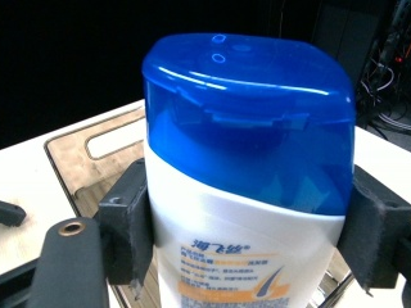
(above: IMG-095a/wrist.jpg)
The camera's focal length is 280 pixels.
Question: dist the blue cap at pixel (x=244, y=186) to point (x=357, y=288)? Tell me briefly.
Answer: About 23.1 cm apart.

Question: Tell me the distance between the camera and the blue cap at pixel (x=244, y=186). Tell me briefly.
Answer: 6.3 cm from the camera.

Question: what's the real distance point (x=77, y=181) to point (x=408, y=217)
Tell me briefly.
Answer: Best guess: 31.7 cm.

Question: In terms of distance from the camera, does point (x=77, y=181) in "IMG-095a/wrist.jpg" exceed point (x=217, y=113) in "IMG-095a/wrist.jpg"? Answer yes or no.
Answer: Yes

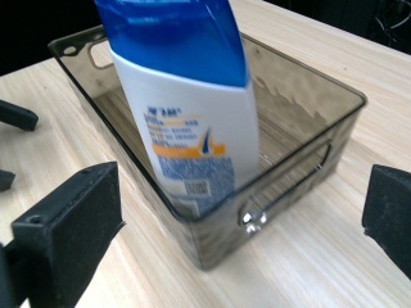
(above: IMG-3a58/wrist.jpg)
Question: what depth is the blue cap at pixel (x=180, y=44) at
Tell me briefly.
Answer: 10.1 cm, roughly.

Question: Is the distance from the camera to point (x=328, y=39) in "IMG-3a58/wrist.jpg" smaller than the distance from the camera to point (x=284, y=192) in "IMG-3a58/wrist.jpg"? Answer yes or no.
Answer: No

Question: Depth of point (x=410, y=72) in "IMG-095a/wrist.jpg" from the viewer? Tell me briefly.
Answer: I'd estimate 146.1 cm.

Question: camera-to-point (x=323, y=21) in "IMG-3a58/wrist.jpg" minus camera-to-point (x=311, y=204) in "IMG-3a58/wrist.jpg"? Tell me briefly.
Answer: It's 104.4 cm farther away.

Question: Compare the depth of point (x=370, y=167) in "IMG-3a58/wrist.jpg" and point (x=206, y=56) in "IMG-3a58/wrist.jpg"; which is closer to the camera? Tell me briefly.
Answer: Point (x=206, y=56) in "IMG-3a58/wrist.jpg", it seems.

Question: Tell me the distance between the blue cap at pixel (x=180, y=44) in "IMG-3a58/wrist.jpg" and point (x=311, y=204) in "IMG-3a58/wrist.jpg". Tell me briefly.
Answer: Roughly 17.6 cm.

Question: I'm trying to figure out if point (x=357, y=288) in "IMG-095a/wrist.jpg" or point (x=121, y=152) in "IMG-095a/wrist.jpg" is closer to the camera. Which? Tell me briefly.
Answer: The nearer one is point (x=357, y=288) in "IMG-095a/wrist.jpg".

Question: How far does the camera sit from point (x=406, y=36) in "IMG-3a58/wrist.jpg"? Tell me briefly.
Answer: Looks like 139.4 cm.

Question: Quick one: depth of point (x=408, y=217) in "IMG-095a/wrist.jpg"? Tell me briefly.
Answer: About 6.5 cm.

